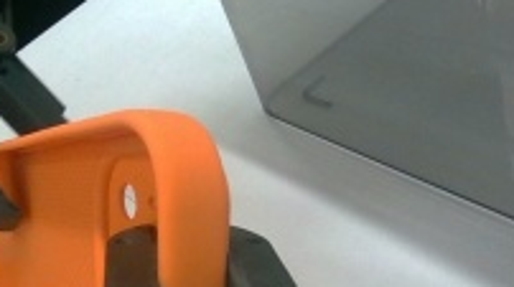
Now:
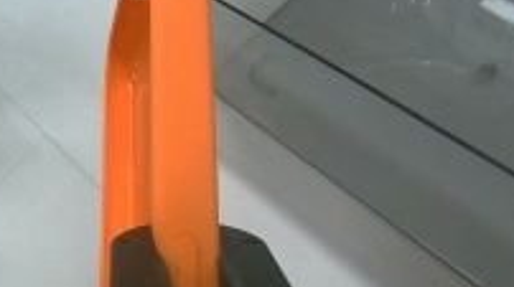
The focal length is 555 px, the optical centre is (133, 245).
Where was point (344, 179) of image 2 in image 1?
[414, 167]
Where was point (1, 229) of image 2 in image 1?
hidden
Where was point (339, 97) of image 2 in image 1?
[402, 100]
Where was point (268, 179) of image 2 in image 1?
[325, 178]
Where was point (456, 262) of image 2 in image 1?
out of view
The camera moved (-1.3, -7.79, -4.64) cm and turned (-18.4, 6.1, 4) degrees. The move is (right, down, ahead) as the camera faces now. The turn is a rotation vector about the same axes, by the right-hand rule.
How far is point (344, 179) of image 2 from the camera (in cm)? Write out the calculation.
In image 1: (414, 167)
Lens distortion: small
Corrected for the turn = (414, 167) rotated by (18.4, -6.1, -4) degrees = (356, -41)
Disparity in y = -41 − 179 = -220 px
Pixels from centre = -41 − 245 = -286 px
Depth = (focal length × move down − pixels from centre × move ahead) / disparity = (555 × (-7.79) − (-286) × (-4.64)) / (-220) = (-4323.45 − 1327.04) / (-220) = -5650.49 / (-220) = 25.7 cm
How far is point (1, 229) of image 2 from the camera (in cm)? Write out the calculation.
In image 1: hidden, so can't triangulate
Depth by eye ≈ 33.1 cm
